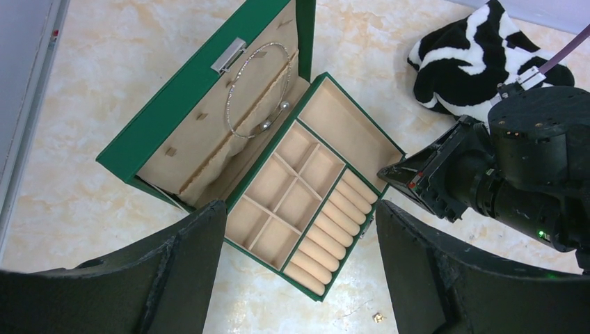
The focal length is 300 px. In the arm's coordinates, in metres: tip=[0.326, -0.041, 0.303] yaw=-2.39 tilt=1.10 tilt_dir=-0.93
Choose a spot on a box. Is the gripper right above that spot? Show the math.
Box: pixel (298, 184)
Going straight down, the gripper lands at: (267, 220)
Offset right in the picture ≈ 0.034 m
Offset up in the picture ≈ 0.039 m
Picture right, in the arm's axes = (cos(yaw), sin(yaw)) = (cos(-2.39), sin(-2.39)) = (-0.731, -0.683)
Picture up, in the arm's axes = (-sin(yaw), cos(yaw)) = (0.683, -0.731)
Move = offset right × picture right + offset up × picture up = 0.034 × (-0.731, -0.683) + 0.039 × (0.683, -0.731) = (0.002, -0.052) m
Goal = tip + move = (0.326, -0.041) + (0.002, -0.052) = (0.328, -0.093) m
Length of the move = √(0.002² + (-0.052)²) = 0.052 m
Lined up (within 0.02 m)? 0.052 ≥ 0.02, so no
